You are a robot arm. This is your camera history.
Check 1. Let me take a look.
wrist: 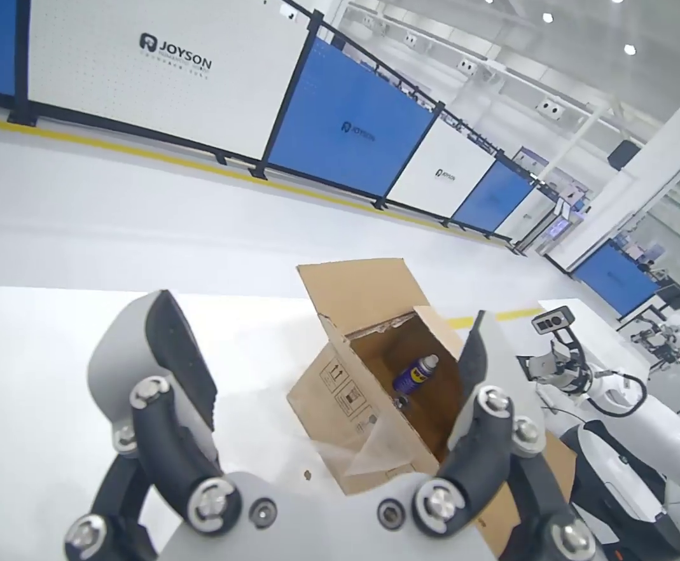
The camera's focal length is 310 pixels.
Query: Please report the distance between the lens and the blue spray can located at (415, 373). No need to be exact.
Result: approx. 0.5m
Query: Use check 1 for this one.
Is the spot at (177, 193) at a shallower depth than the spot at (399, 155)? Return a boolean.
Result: true
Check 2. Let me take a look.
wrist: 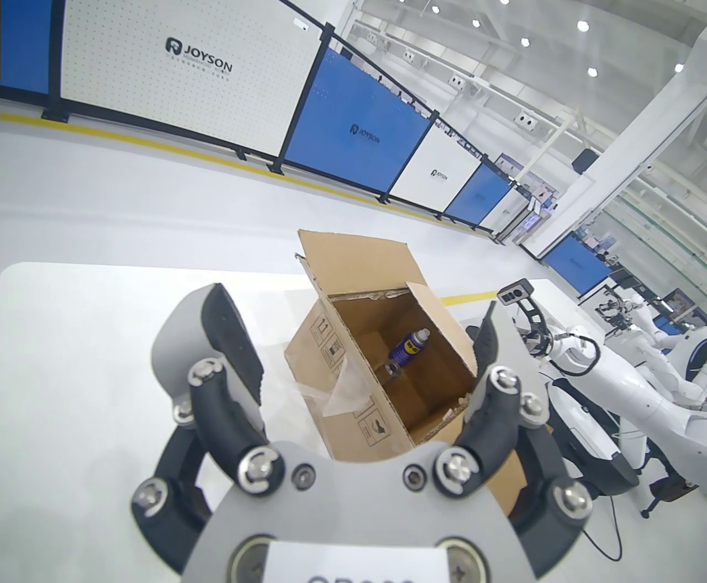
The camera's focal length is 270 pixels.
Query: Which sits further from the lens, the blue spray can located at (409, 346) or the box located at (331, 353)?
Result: the blue spray can
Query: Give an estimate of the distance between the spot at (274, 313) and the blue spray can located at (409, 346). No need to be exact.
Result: approx. 0.3m
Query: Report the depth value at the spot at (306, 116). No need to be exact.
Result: approx. 2.2m
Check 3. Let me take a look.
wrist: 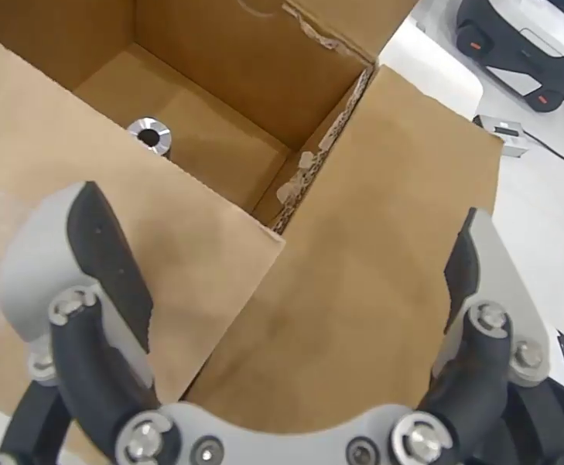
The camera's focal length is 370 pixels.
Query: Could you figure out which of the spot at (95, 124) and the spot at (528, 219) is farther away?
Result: the spot at (528, 219)
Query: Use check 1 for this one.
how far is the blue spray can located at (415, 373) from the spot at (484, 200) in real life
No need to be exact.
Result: approx. 4.3m
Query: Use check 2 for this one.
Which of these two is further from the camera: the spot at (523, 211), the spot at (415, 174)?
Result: the spot at (523, 211)
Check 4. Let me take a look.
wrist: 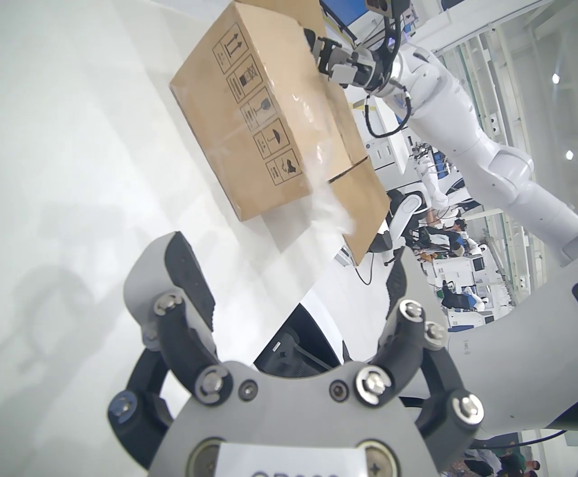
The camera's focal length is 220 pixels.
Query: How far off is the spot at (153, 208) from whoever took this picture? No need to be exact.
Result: approx. 0.3m
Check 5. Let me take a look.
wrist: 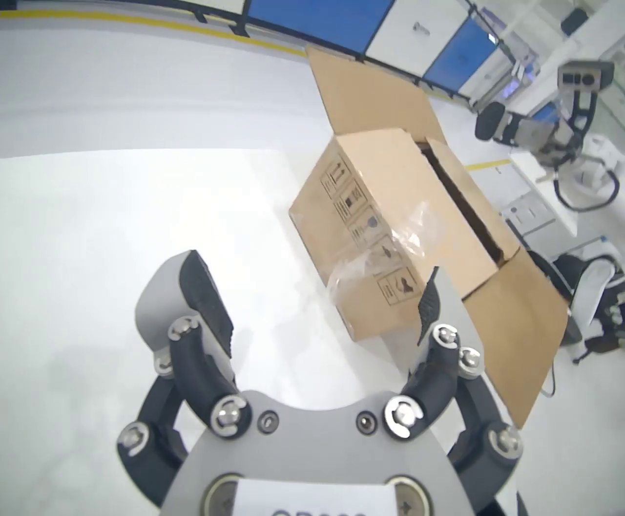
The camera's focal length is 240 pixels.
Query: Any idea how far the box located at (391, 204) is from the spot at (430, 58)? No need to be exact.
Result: approx. 4.0m
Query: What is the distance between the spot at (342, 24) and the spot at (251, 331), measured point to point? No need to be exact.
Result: approx. 2.9m
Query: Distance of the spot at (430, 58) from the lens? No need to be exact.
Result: approx. 2.9m
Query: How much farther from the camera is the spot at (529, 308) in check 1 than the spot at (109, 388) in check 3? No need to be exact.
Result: 3.4m
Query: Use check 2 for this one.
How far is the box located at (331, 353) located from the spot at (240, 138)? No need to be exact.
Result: approx. 2.3m
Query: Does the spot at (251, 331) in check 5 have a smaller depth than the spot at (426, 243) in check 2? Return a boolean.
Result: true
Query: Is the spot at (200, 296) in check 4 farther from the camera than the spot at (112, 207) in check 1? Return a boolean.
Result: false
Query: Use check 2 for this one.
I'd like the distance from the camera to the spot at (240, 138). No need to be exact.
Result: approx. 2.1m
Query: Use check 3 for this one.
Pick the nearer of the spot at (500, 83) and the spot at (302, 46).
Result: the spot at (302, 46)
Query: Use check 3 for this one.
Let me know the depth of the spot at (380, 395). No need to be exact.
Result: approx. 0.2m
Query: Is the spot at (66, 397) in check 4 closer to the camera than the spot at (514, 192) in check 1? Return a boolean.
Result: true
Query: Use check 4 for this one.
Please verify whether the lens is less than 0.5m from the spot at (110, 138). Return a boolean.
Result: true
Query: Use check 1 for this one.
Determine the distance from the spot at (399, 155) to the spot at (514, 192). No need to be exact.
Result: approx. 2.3m
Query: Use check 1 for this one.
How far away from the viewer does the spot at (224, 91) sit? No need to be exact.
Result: approx. 2.0m
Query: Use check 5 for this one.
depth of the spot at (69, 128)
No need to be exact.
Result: approx. 0.8m
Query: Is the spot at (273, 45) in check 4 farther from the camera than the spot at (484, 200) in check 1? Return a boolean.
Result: false
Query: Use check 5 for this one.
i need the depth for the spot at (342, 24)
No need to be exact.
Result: approx. 2.1m
